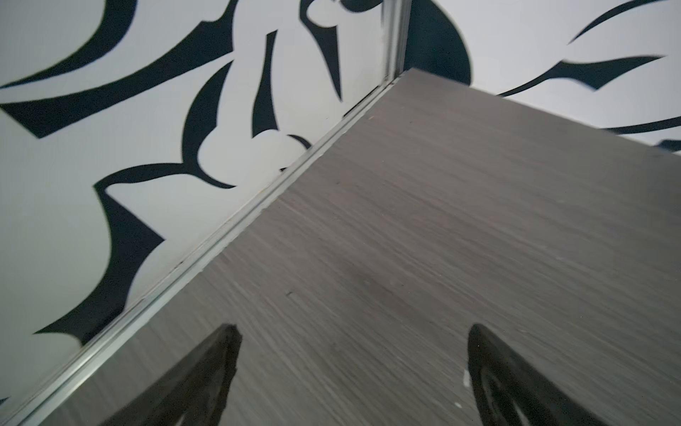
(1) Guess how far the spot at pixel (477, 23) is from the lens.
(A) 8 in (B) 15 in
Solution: (B)
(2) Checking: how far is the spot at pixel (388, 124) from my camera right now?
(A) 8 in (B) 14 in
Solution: (B)
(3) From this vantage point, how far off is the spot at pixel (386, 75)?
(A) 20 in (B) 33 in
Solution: (A)
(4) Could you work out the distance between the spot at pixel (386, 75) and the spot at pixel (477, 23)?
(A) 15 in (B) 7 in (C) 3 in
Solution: (B)
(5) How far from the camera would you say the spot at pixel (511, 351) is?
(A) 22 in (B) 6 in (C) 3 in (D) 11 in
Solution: (C)
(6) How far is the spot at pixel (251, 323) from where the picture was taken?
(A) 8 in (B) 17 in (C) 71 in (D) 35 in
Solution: (A)
